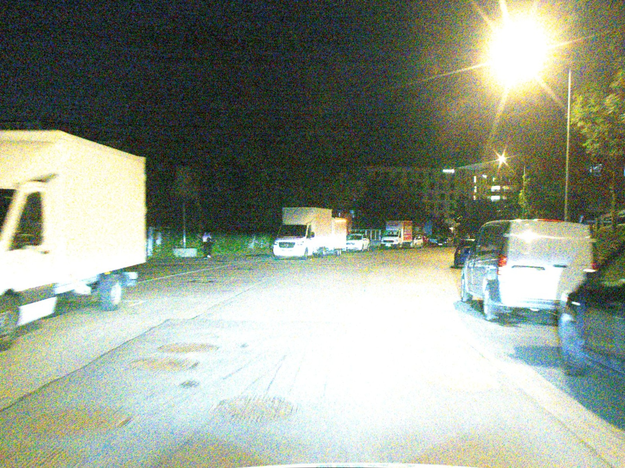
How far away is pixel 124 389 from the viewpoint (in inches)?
256

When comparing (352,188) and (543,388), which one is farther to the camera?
(352,188)

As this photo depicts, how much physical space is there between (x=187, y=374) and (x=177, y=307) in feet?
23.0

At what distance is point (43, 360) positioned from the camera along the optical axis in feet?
26.5

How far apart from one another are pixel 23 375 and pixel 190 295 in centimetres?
975

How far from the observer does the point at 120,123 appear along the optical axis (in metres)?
37.4

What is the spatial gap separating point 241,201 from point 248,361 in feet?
128

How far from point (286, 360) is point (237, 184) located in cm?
3893

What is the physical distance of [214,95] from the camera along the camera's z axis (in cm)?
3702

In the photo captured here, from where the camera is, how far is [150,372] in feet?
23.9

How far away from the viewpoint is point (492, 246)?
12650mm

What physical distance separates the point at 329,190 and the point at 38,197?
45589 mm

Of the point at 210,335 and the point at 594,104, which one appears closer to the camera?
the point at 210,335

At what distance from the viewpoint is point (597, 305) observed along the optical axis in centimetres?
666

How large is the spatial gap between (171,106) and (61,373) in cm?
3309

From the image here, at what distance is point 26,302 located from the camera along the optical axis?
878cm

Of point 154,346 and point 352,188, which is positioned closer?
point 154,346

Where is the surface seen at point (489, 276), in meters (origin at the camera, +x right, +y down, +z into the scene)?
(3.41, 0.78, 12.05)

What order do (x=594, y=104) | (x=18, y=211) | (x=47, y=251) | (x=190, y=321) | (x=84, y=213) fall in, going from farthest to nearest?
(x=594, y=104) > (x=190, y=321) > (x=84, y=213) > (x=47, y=251) > (x=18, y=211)

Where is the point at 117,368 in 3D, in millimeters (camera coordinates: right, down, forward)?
(-2302, 1517, 7551)

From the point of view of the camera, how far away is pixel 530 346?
378 inches

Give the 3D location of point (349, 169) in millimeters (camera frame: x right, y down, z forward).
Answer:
(3307, -5555, 56913)

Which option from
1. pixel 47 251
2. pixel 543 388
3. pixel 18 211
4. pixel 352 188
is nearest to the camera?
pixel 543 388
